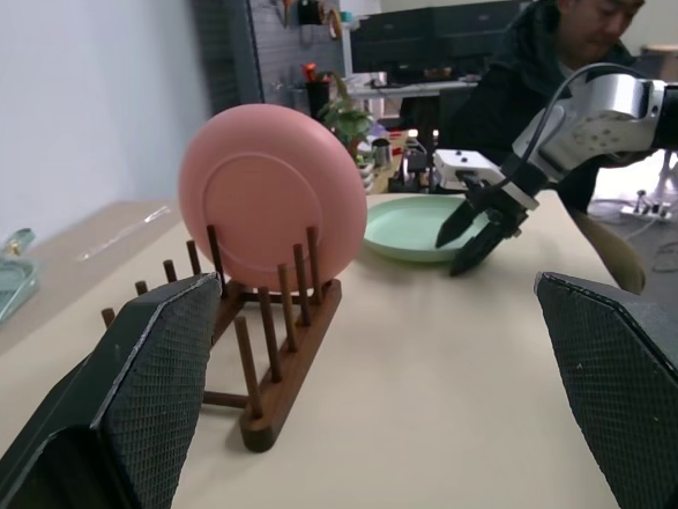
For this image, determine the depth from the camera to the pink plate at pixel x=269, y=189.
397 mm
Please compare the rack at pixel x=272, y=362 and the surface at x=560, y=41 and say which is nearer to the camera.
the rack at pixel x=272, y=362
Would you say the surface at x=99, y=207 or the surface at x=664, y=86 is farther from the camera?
the surface at x=99, y=207
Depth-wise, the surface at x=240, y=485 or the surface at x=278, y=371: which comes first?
the surface at x=240, y=485
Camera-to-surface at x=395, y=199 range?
667 mm
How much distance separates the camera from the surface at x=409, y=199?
670 mm
